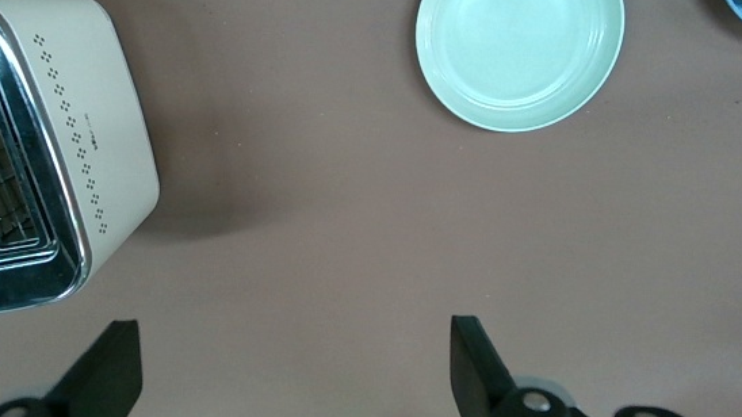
If the toaster near (19,75) were pushed a little toward the left edge of the frame, would it get farther from the centre?
=> yes
If the toaster near (19,75) is the target, which direction of camera turn would worsen the aim, left or right?
=> right
